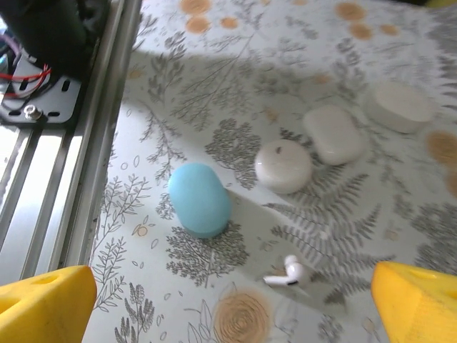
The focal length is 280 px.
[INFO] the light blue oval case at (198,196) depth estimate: 20.7 cm
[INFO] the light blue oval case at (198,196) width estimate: 4.1 cm
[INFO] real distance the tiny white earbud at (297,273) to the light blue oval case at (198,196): 9.0 cm
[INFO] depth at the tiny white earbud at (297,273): 19.8 cm
